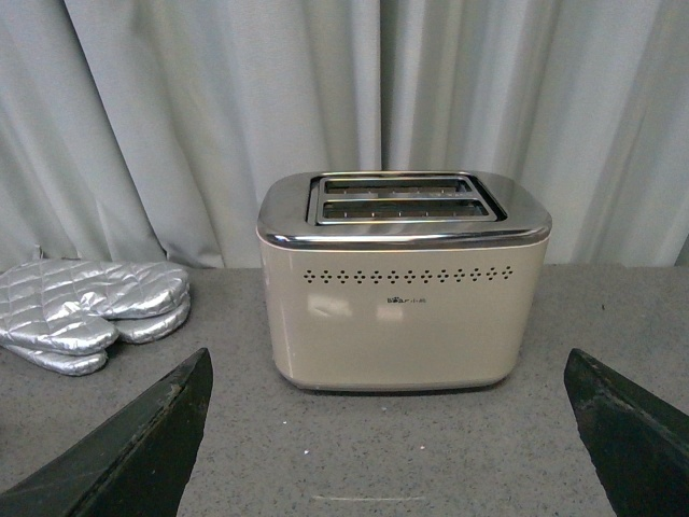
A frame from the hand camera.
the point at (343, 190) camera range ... 42.5 centimetres
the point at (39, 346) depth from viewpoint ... 45.7 centimetres
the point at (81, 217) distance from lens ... 60.3 centimetres
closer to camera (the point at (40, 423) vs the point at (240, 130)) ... the point at (40, 423)
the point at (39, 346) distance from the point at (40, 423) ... 9.1 centimetres
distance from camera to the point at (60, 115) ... 50.7 centimetres
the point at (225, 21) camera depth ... 46.9 centimetres
